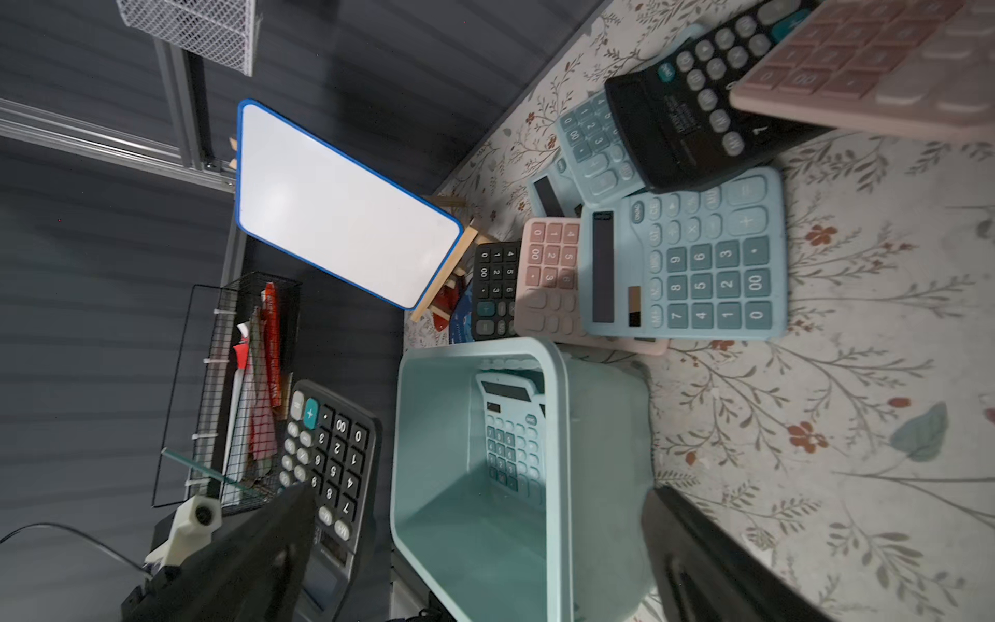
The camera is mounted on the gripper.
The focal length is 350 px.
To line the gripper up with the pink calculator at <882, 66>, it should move 20.0 centimetres to the right and 10.9 centimetres up.
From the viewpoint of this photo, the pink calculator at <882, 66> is 17.6 centimetres away.
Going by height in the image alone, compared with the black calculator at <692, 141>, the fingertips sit lower.
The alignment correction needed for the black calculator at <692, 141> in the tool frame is 15.5 centimetres to the right and 7.3 centimetres up.
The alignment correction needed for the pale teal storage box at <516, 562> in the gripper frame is 3.4 centimetres to the right and 29.9 centimetres down.
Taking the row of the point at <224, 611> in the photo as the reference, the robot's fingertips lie above it.
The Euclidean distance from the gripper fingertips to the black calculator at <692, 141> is 28.1 centimetres.
